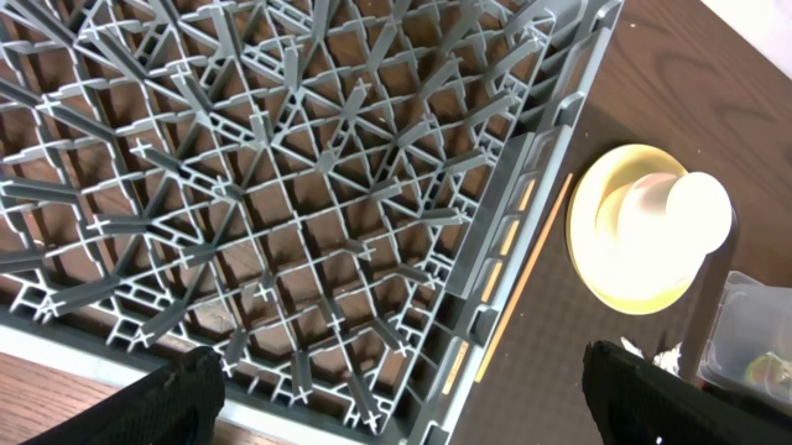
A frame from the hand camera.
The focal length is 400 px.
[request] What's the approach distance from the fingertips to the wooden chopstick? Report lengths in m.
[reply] About 0.329 m.
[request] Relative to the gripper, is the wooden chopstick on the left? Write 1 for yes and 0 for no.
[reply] 0
